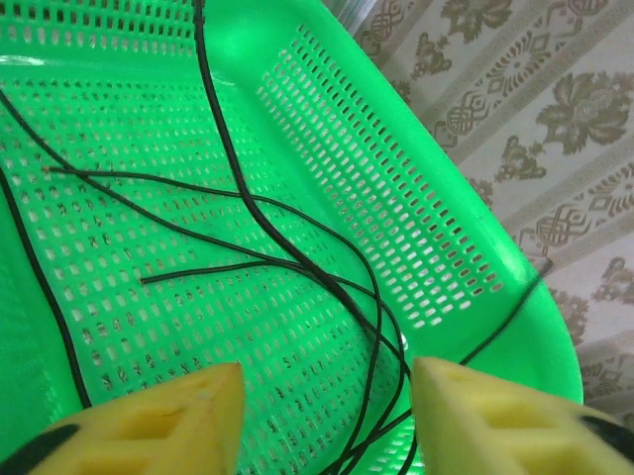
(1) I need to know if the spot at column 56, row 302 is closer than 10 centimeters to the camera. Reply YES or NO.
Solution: NO
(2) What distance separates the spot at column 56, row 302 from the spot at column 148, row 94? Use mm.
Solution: 170 millimeters
